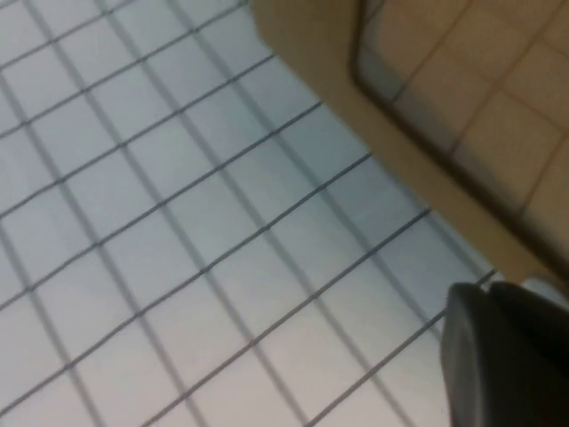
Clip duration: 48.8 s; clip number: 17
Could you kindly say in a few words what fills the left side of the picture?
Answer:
A white surface with grid lines
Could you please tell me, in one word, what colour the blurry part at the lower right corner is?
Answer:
Black
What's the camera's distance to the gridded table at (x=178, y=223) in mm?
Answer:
320
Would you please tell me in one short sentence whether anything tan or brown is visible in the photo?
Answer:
Yes, something tan or brown is visible.
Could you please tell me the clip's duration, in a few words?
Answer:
48.8 s
